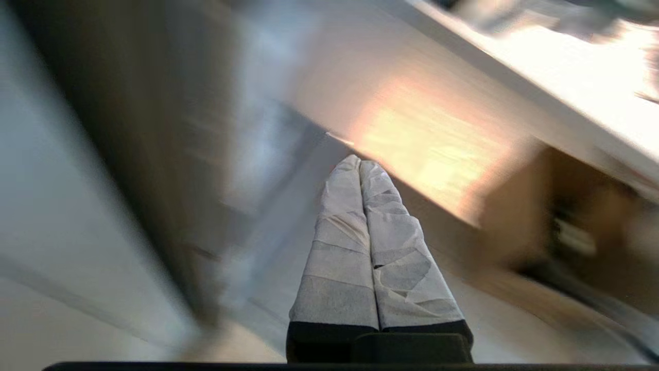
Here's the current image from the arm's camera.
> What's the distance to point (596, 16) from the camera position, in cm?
47.6 cm
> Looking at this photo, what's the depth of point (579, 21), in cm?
49.0 cm
